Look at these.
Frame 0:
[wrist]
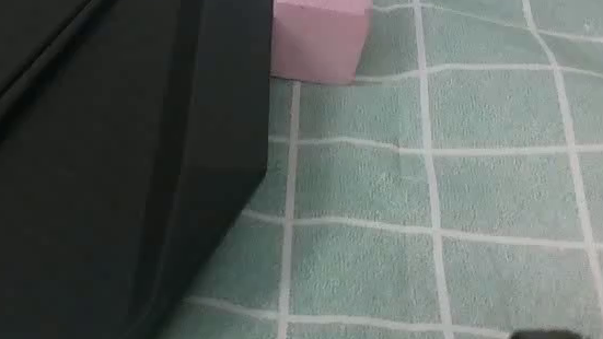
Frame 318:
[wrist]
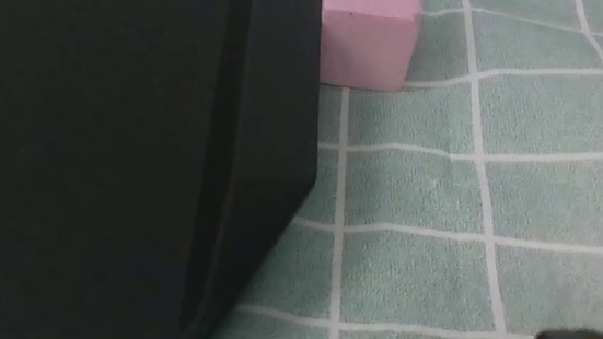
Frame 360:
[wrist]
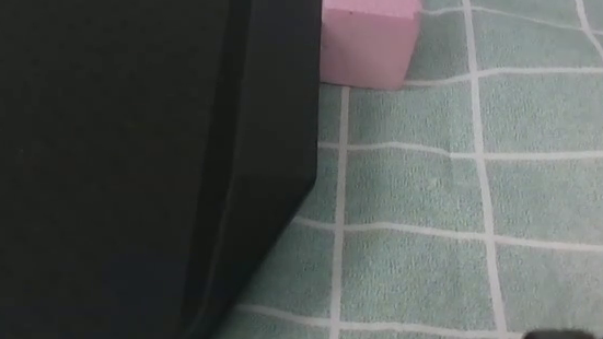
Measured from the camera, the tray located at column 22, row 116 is thirty-six centimetres away.
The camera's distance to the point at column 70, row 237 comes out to thirty-two centimetres.
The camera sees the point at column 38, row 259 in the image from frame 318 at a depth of thirty-one centimetres.
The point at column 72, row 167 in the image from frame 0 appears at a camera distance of thirty-three centimetres.
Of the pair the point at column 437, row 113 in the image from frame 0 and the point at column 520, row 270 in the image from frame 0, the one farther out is the point at column 437, row 113 in the image from frame 0.
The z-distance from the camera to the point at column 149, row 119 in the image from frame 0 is thirty-five centimetres.
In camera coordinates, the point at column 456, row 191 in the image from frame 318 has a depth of thirty-four centimetres.
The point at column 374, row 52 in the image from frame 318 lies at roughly thirty-seven centimetres from the camera.
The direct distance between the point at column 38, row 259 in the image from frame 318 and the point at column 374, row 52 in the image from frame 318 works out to fourteen centimetres.
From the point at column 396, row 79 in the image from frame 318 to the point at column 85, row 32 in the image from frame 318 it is thirteen centimetres.
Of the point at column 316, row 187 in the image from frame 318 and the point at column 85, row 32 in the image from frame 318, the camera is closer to the point at column 316, row 187 in the image from frame 318.
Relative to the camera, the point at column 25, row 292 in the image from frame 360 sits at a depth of thirty centimetres.
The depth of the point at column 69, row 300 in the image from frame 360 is thirty centimetres.
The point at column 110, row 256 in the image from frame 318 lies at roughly thirty-one centimetres from the camera.
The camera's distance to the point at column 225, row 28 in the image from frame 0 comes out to thirty-five centimetres.
